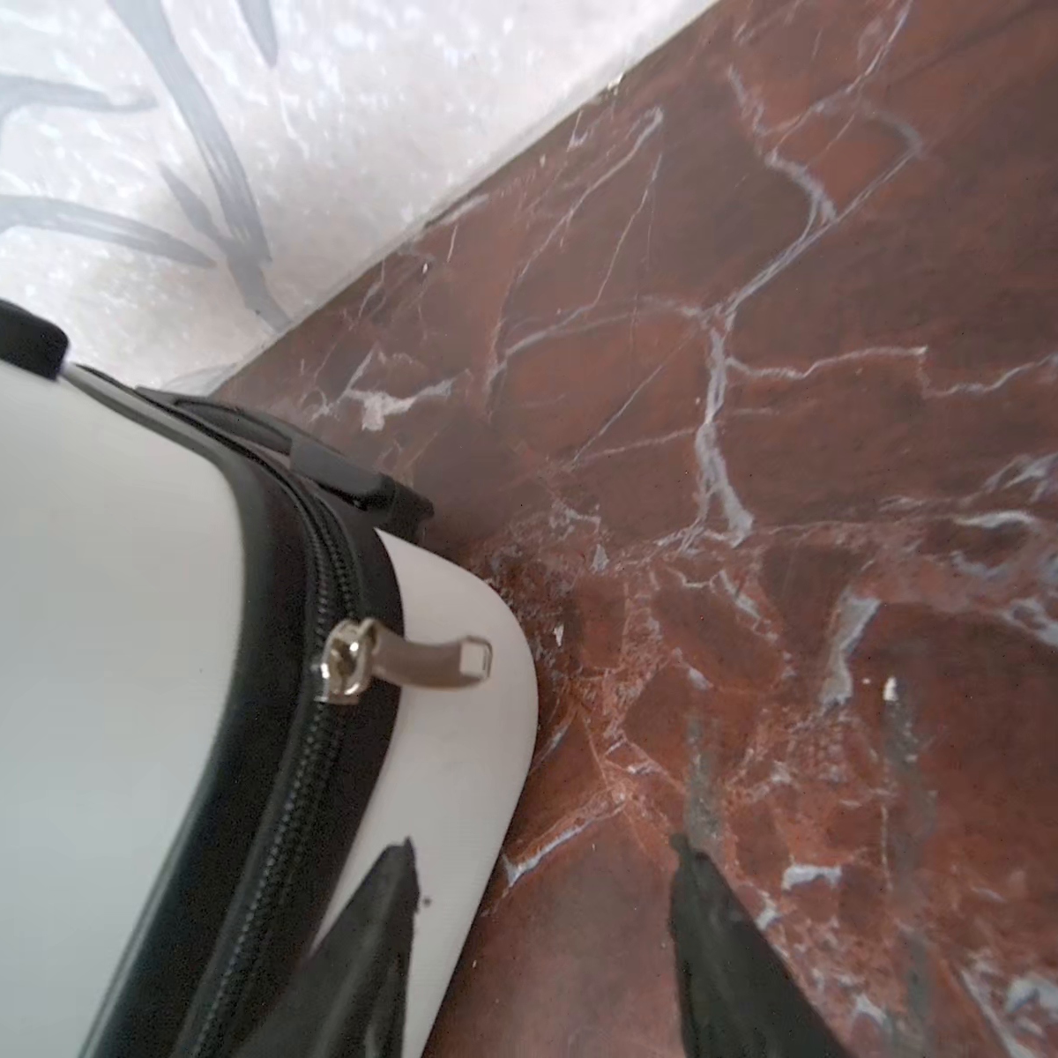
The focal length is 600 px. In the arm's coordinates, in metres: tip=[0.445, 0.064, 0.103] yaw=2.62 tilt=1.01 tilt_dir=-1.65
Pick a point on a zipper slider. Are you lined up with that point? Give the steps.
Zipper slider: pixel (364, 651)
Going straight down, the gripper lands at: (718, 845)
Error right in the image: about -0.041 m
Error up in the image: about 0.039 m
Image right, in the arm's axes = (cos(yaw), sin(yaw)) = (cos(2.62), sin(2.62)) = (-0.867, 0.498)
Image up, in the arm's axes = (-sin(yaw), cos(yaw)) = (-0.498, -0.867)
Move = error right * image right + error up * image up = -0.041 * (-0.867, 0.498) + 0.039 * (-0.498, -0.867) = (0.016, -0.054) m
Goal = tip + move = (0.445, 0.064) + (0.016, -0.054) = (0.461, 0.010) m
Distance to move = sqrt(0.016^2 + (-0.054)^2) = 0.056 m
Lined up (within 0.02 m)? 0.056 >= 0.02, so no
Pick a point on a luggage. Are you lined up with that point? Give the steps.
Luggage: pixel (76, 758)
Going straight down, the gripper lands at: (718, 845)
Error right in the image: about -0.067 m
Error up in the image: about 0.018 m
Image right, in the arm's axes = (cos(yaw), sin(yaw)) = (cos(2.62), sin(2.62)) = (-0.867, 0.498)
Image up, in the arm's axes = (-sin(yaw), cos(yaw)) = (-0.498, -0.867)
Move = error right * image right + error up * image up = -0.067 * (-0.867, 0.498) + 0.018 * (-0.498, -0.867) = (0.049, -0.049) m
Goal = tip + move = (0.445, 0.064) + (0.049, -0.049) = (0.494, 0.015) m
Distance to move = sqrt(0.049^2 + (-0.049)^2) = 0.069 m
Lined up (within 0.02 m)? 0.069 >= 0.02, so no
